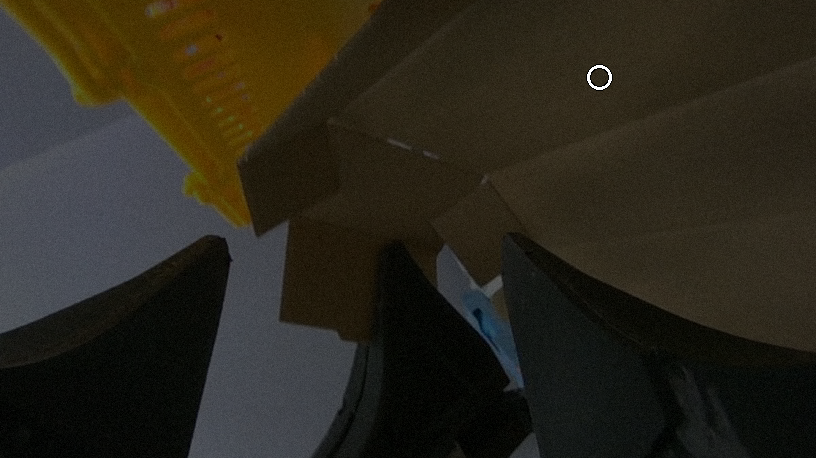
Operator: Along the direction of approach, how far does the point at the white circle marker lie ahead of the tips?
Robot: roughly 6.6 cm
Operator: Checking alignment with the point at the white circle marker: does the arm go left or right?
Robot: right
